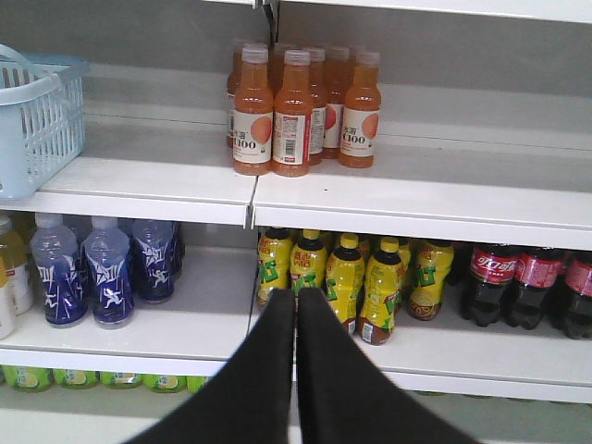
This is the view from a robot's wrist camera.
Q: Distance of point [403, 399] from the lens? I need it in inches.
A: Roughly 2.7in from the viewpoint.
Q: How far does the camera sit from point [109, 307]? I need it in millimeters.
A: Estimated at 823mm.
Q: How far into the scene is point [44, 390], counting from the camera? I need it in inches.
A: I'd say 40.0in.
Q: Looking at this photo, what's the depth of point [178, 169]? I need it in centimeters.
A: I'd estimate 76.1cm.
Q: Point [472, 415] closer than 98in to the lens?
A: yes
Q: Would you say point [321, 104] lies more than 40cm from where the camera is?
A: yes
